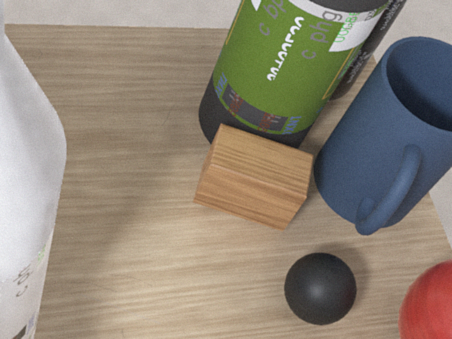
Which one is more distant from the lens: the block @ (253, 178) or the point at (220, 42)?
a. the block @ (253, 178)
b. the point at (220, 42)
b. the point at (220, 42)
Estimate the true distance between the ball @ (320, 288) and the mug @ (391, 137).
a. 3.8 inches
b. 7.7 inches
a. 3.8 inches
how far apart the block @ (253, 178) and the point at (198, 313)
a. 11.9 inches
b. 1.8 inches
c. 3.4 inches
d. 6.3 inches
c. 3.4 inches
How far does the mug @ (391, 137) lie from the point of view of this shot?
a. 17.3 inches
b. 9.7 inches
a. 17.3 inches
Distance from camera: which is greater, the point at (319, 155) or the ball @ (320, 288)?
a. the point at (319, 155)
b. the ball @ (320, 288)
a. the point at (319, 155)
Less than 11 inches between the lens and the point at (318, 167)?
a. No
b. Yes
a. No
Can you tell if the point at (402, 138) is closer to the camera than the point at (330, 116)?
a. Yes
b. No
a. Yes
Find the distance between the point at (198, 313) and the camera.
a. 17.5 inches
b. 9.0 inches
a. 17.5 inches
